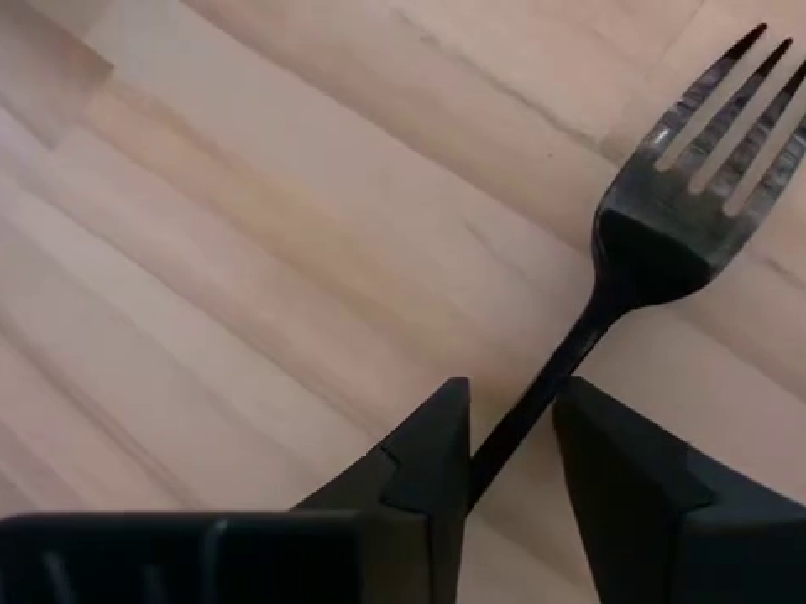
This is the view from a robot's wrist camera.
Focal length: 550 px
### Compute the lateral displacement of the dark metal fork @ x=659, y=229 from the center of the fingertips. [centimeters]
right by 2.1

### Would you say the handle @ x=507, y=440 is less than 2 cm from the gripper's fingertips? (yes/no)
Yes

